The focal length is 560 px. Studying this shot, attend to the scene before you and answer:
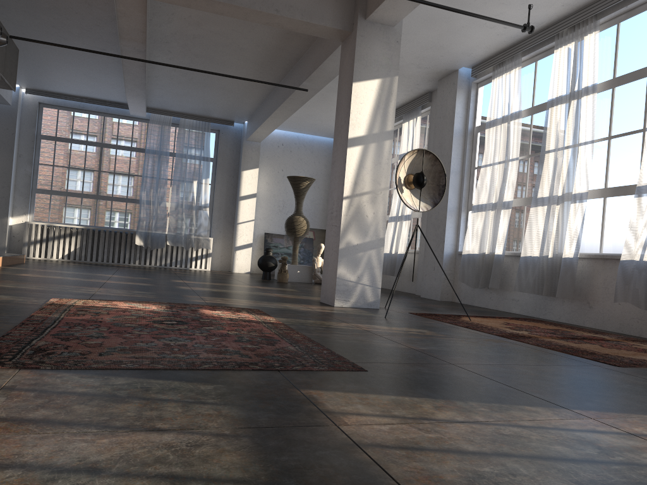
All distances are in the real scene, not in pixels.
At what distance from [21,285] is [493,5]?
21.5 ft

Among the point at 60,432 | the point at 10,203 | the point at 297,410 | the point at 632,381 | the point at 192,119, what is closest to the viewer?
the point at 60,432

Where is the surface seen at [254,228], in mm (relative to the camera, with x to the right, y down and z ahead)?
(-2522, -705, 15269)

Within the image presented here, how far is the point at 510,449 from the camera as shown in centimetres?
179

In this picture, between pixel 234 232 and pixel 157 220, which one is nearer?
pixel 157 220

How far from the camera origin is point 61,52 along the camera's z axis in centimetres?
1033

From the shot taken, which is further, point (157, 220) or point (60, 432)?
point (157, 220)

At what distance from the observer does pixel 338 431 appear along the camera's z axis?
6.04ft

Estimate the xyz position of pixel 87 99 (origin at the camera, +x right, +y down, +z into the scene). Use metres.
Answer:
(-6.29, -3.76, 13.54)

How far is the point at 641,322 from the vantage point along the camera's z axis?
5960mm

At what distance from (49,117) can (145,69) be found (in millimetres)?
5554

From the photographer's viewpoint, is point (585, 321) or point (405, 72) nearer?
point (585, 321)

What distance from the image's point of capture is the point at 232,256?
15.0 meters

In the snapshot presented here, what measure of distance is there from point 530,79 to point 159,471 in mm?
8178

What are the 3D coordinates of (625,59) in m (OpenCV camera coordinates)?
(3.28, -2.31, 6.61)

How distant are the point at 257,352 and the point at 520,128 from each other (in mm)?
6417

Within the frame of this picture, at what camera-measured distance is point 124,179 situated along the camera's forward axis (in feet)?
46.2

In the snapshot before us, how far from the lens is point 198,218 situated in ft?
46.8

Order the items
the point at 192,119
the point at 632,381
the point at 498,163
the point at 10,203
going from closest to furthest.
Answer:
the point at 632,381, the point at 498,163, the point at 10,203, the point at 192,119

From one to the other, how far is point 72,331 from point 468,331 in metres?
3.32

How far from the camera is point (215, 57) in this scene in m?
9.96

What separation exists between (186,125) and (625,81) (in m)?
10.9

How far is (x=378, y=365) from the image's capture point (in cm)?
305
